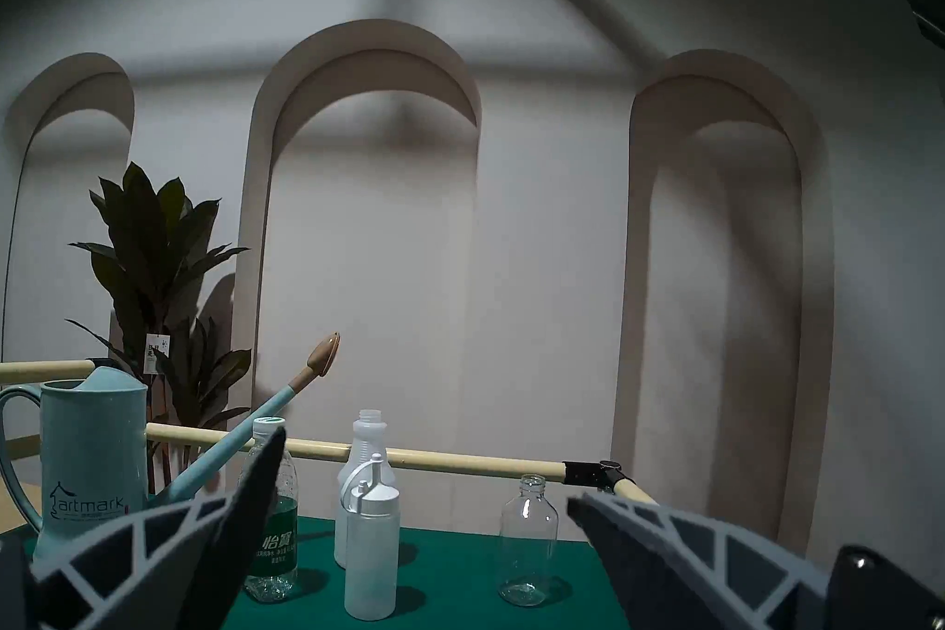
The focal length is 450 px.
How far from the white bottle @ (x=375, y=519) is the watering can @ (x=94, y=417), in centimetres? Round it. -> approximately 30 centimetres
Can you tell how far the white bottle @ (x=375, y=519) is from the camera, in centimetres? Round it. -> approximately 42 centimetres
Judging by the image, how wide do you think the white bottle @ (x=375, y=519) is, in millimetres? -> approximately 50 millimetres
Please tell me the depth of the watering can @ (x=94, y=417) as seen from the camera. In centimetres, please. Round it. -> approximately 42 centimetres
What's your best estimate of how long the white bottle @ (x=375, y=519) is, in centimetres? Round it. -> approximately 16 centimetres
